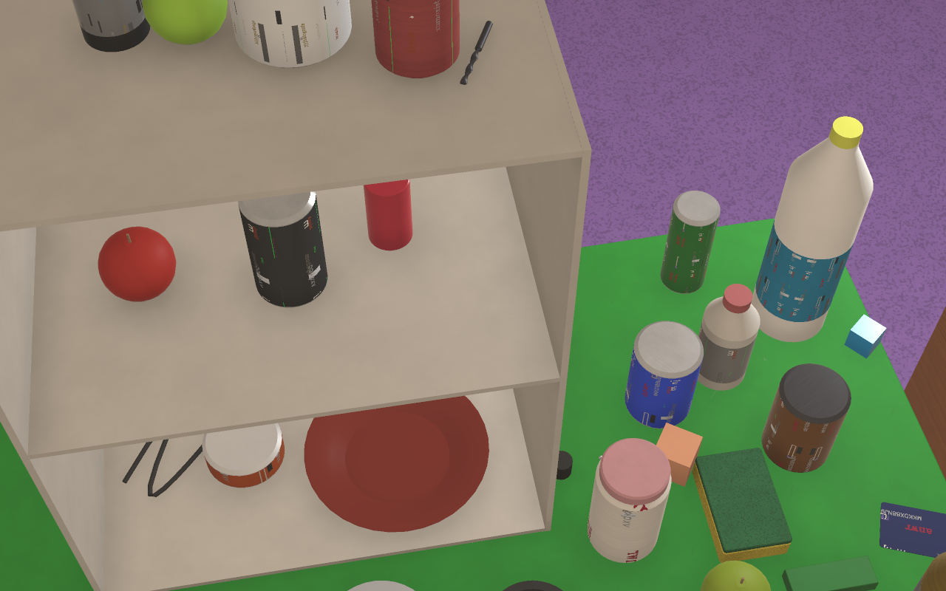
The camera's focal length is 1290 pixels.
How far back from the lens is the jar at 629,500? Round it. Spell it out.
=> four feet
How distant is the jar at 629,500 from point 548,213? Round it. Spell it out.
=> one foot
Would point 29,421 be farther from the viewpoint than the can at 663,374? Reply YES or NO.
=> NO
Work out whether point 548,213 or point 514,199 is the more distant one.
=> point 514,199
Answer this for the image: point 57,582 closer to the camera than point 35,436? Reply YES or NO.
=> NO
Point 214,227 — depth? Round it. Spell it out.
=> four feet
